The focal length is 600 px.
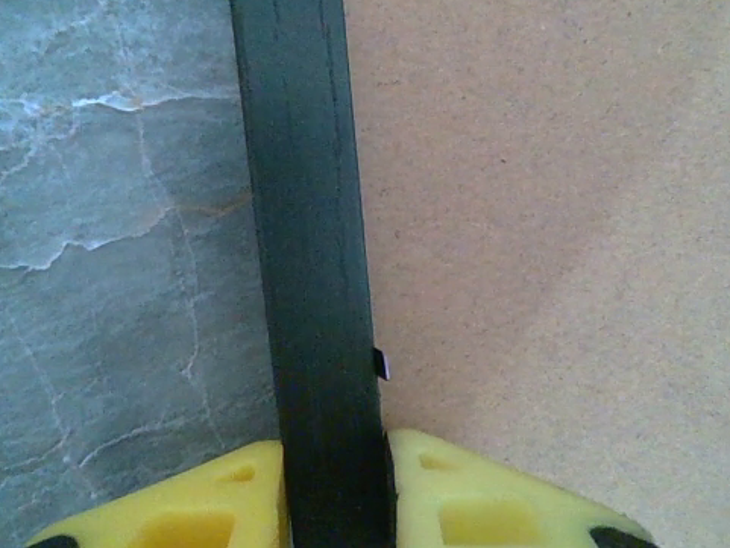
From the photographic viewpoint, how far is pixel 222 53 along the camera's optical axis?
9.0cm

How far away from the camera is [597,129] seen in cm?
10.1

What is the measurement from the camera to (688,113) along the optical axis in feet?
0.342

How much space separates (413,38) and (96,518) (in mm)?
79

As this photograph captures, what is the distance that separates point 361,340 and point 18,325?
5.4cm

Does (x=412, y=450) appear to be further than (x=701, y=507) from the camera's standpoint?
No

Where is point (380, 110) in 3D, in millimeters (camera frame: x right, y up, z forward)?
(2, 26, 94)

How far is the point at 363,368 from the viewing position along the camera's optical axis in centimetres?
8.6

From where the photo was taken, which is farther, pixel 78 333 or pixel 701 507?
pixel 701 507

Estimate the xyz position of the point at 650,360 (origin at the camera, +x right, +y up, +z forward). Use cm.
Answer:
(5.2, -1.6, 11.1)

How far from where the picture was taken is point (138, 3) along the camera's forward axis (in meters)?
0.087

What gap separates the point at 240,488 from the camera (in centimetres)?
7.4

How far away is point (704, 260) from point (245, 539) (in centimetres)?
9.3

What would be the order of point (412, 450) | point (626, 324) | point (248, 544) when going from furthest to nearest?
1. point (626, 324)
2. point (412, 450)
3. point (248, 544)

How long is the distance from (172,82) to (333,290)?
41 mm

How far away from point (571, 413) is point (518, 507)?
0.043 meters

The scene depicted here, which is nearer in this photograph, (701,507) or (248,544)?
(248,544)

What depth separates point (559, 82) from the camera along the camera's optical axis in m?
0.099

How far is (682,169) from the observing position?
0.347 feet

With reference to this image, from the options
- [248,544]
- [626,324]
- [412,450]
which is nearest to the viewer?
[248,544]

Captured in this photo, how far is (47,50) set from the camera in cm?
8.5

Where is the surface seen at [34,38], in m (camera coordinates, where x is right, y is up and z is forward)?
(-0.049, 0.035, 0.085)

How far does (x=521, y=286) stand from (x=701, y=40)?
0.052 m
